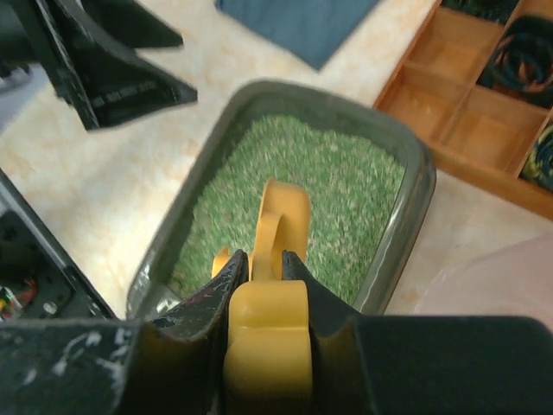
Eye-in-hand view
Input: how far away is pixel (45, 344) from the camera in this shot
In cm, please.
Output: 3.3 cm
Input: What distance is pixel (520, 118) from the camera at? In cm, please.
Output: 38.4 cm
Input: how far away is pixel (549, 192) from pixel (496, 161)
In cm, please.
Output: 7.6 cm
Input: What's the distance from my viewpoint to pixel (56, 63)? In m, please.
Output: 0.225 m
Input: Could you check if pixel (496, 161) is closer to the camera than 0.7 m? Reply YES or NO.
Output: YES
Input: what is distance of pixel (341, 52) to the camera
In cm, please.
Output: 48.7 cm
